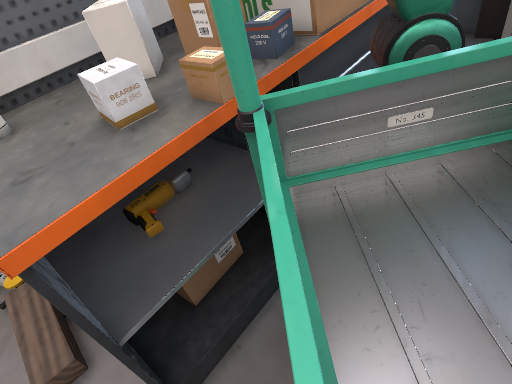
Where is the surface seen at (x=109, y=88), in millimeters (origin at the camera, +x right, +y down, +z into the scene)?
(-303, -214, 667)

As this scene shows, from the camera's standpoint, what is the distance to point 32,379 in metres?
1.18

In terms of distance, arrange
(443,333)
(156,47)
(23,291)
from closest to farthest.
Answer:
1. (443,333)
2. (156,47)
3. (23,291)

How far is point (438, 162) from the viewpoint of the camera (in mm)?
513

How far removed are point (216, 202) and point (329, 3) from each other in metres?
0.69

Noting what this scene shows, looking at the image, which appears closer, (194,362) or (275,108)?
(275,108)

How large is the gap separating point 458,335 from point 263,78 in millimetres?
638

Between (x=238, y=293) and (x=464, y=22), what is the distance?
314.6cm

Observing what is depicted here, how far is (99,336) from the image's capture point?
2.334ft

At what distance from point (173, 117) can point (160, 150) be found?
12.4cm

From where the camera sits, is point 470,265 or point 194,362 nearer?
point 470,265

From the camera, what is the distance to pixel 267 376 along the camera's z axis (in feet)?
3.66

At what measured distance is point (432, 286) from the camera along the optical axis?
363 mm

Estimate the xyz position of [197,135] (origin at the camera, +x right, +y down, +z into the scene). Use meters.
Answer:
(-0.122, -0.118, 0.673)

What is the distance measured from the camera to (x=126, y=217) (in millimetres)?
1109

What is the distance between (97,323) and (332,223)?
2.146 feet

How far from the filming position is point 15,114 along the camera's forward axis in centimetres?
95.4

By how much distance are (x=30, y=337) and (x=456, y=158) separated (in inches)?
63.67

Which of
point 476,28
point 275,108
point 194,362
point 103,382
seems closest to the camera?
point 275,108

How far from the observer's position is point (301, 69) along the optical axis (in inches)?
36.71

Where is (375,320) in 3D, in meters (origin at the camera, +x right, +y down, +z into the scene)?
(0.129, 0.139, 0.348)

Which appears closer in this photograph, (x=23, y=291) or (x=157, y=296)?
(x=157, y=296)

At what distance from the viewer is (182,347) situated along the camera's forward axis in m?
1.14
